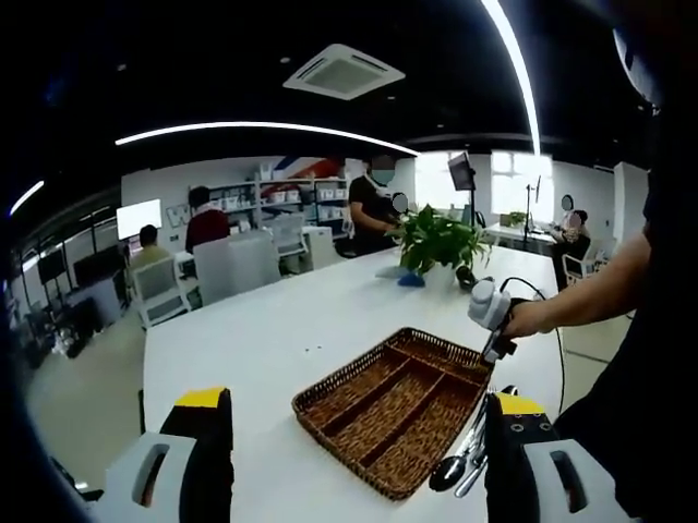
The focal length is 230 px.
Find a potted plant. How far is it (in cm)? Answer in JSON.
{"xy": [440, 245], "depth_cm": 78.2}
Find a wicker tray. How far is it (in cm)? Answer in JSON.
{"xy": [390, 411], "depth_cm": 37.6}
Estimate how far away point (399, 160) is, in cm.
567.9
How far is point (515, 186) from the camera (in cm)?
411.5
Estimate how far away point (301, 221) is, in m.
2.883
